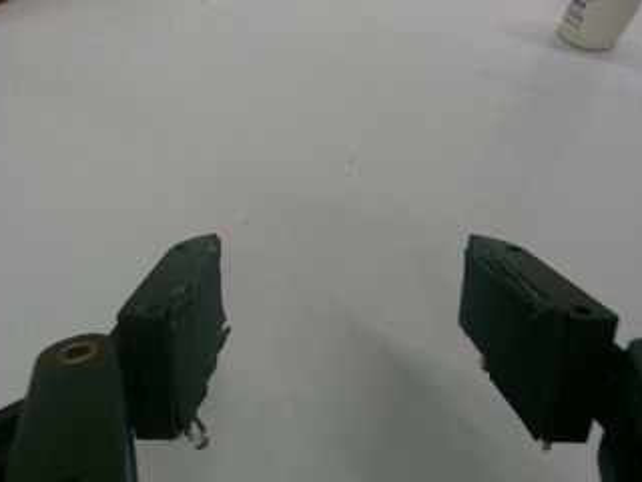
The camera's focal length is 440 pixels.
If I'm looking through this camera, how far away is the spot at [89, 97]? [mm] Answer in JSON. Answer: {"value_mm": 195}
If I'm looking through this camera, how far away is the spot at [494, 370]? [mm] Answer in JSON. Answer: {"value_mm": 86}
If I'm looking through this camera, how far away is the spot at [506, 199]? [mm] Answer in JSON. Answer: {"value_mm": 167}
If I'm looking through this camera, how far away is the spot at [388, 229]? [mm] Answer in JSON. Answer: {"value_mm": 156}
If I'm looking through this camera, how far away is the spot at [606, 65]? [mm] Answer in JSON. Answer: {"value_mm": 229}
